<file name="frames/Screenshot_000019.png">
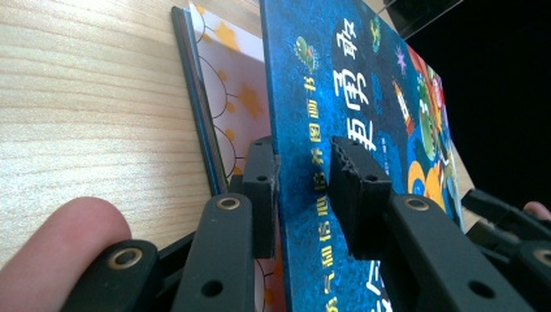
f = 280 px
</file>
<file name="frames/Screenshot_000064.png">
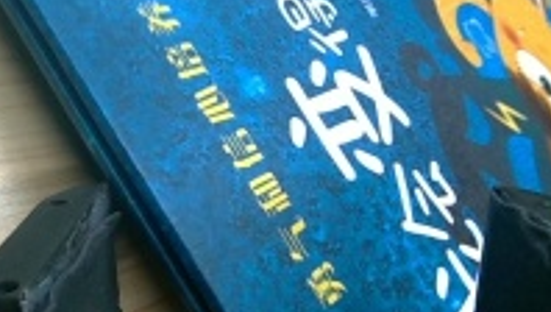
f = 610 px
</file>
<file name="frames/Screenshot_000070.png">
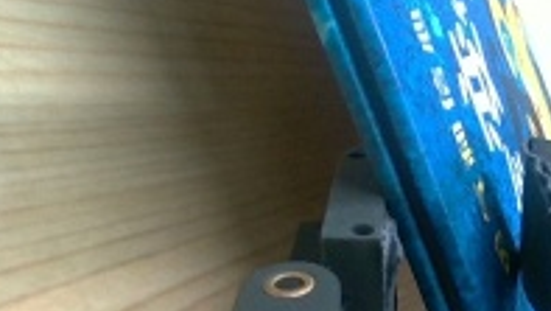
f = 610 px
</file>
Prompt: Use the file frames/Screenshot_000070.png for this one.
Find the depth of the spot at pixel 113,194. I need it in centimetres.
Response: 11.4

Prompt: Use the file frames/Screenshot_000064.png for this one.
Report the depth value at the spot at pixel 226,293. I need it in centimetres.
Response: 9.0

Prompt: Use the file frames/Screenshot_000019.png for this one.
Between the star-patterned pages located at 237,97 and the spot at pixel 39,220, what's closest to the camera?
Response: spot at pixel 39,220

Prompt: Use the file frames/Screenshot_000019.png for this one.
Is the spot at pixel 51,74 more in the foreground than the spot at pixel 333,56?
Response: yes

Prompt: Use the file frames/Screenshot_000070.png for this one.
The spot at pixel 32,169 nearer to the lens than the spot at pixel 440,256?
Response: no

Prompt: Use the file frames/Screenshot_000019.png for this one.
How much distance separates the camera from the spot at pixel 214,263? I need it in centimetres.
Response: 5.3

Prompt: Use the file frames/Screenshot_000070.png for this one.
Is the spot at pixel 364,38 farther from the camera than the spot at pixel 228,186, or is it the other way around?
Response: spot at pixel 228,186

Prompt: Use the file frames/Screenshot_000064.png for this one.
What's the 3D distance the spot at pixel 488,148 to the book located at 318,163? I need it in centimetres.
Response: 8.0

